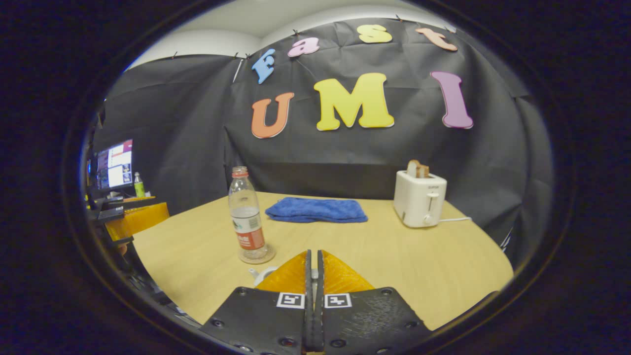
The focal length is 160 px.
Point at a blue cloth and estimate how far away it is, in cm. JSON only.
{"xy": [292, 210], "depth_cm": 55.6}
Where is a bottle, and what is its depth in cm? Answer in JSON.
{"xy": [257, 253], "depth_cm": 29.8}
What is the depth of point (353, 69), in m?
0.60
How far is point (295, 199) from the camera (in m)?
0.67
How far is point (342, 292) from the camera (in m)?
0.07
